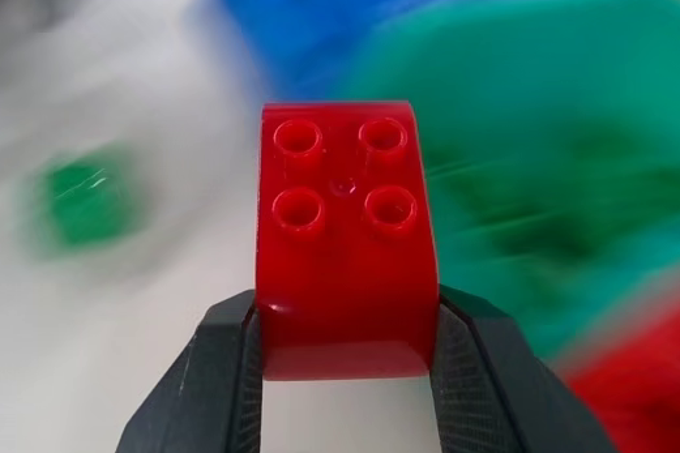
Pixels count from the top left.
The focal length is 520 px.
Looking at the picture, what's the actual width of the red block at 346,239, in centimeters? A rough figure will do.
The red block at 346,239: about 3 cm.

